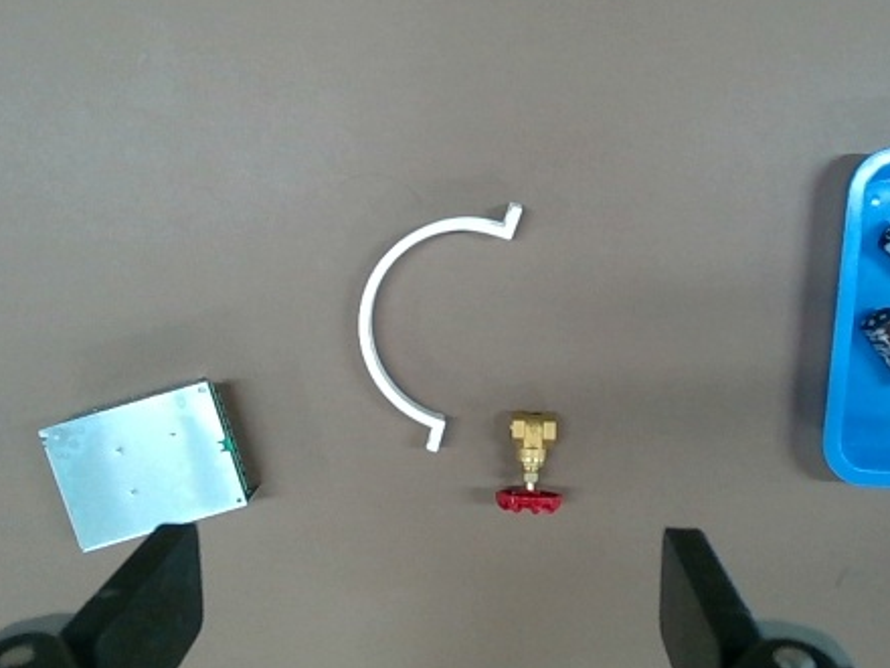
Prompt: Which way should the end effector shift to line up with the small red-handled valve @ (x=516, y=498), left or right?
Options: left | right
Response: right

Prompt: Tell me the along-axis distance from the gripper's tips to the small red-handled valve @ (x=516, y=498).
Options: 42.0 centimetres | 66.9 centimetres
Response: 42.0 centimetres

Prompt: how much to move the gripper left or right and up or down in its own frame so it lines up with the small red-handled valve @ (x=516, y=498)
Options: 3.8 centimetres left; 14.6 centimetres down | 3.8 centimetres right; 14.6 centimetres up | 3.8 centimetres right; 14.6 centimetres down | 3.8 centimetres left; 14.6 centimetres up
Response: 3.8 centimetres right; 14.6 centimetres down

